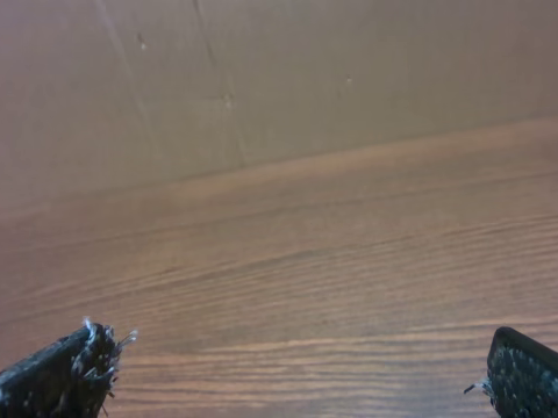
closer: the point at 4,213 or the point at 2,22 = The point at 2,22.
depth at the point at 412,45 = 525 mm.
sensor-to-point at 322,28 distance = 529 mm.
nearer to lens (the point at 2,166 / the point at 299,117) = The point at 299,117.
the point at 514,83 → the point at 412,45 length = 166 mm.
